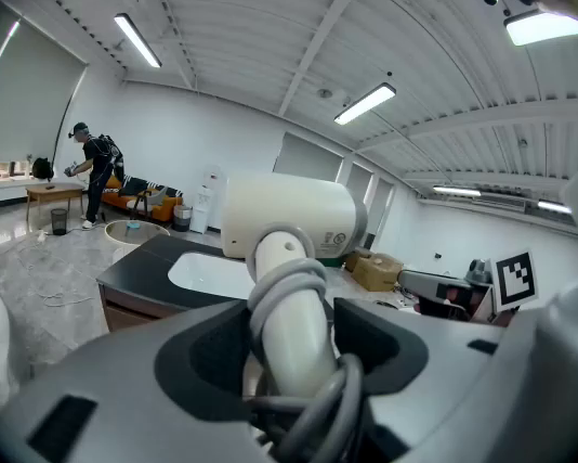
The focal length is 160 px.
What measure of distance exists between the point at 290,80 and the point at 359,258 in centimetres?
321.8

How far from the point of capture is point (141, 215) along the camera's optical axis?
2.19m

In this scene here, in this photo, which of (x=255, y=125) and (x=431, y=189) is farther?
(x=431, y=189)

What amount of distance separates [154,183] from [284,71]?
289.6cm

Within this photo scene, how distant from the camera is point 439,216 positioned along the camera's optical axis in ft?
11.99

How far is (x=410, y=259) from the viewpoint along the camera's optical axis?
13.991ft

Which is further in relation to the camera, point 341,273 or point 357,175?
point 357,175

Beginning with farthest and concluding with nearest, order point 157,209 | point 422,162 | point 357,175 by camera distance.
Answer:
point 357,175, point 422,162, point 157,209

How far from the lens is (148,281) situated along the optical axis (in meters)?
0.37

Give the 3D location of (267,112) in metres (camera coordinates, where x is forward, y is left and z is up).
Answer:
(2.591, 0.400, 2.215)

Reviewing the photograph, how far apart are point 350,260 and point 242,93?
3891mm

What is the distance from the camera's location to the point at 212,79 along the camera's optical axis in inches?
79.78

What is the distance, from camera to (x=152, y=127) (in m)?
2.17

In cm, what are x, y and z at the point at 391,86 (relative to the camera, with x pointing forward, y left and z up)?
(107.6, -99.1, 139.4)

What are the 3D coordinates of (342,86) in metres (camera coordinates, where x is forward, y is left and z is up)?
(1.593, -0.688, 1.860)

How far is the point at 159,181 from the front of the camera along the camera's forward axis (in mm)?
2501

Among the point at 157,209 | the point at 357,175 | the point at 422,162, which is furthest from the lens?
the point at 357,175

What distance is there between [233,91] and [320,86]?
1659 millimetres

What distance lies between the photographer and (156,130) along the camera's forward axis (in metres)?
2.22

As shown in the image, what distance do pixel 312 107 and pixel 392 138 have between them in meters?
1.46

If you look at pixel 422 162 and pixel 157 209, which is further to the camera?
pixel 422 162

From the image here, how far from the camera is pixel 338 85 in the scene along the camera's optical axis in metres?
1.60

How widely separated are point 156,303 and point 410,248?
18.872ft
